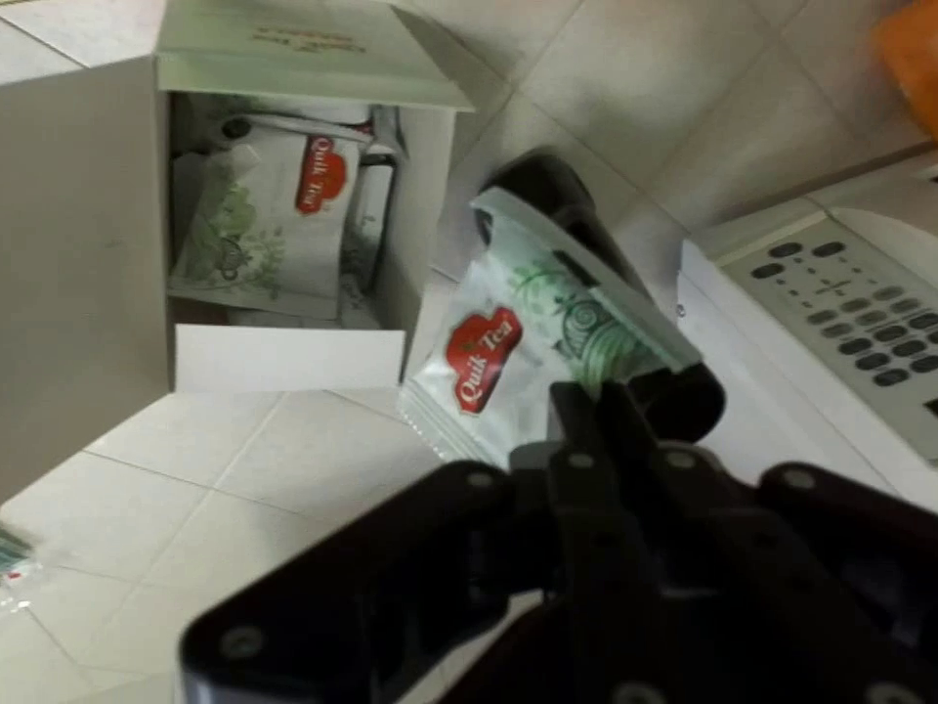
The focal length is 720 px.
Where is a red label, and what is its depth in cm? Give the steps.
Position in the image: (324, 172)
Edge pixels: (316, 212), (330, 139)
Size in the image = √((330 − 316)² + (212 − 139)²) = 74 px
Real size ≈ 3.0 cm
Distance from the camera = focal length × real size / size in the image = 720 × 3.0 / 74 = 29.2 cm
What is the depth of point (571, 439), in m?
0.139
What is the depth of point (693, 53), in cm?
39.4
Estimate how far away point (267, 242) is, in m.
0.295
